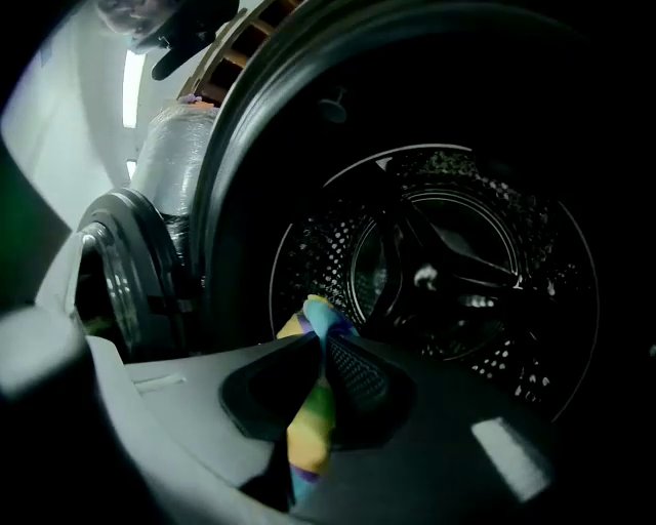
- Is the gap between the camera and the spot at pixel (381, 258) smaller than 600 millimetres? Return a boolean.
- True
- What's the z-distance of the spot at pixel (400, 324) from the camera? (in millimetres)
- 456 millimetres
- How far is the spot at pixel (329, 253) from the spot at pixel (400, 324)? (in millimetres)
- 325 millimetres
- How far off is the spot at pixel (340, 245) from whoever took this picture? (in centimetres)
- 46.9 centimetres
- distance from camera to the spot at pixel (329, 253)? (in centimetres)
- 45.0 centimetres
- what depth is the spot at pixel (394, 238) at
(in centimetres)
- 43.1 centimetres
